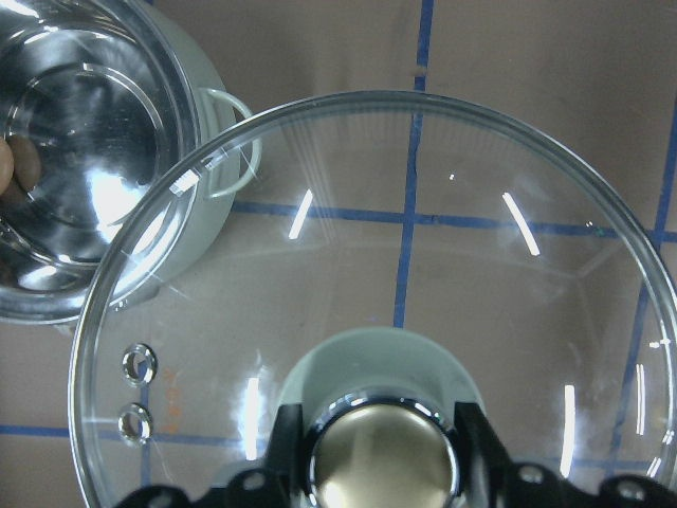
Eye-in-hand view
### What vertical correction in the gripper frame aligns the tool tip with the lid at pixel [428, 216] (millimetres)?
The gripper should go 59 millimetres up.

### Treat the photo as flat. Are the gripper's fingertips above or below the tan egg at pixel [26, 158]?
In the photo, the gripper's fingertips are below the tan egg at pixel [26, 158].

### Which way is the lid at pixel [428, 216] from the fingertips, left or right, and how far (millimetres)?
Roughly 68 millimetres to the right.

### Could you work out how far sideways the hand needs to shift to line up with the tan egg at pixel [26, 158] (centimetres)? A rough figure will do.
Roughly 27 centimetres to the left.

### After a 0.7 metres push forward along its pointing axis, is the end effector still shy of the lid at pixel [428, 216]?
no

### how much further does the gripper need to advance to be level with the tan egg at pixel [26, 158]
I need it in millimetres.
253 millimetres ahead.

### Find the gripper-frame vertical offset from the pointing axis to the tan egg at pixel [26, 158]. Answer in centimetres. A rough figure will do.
It's 11 centimetres up.

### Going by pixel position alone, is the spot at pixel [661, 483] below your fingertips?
Yes.

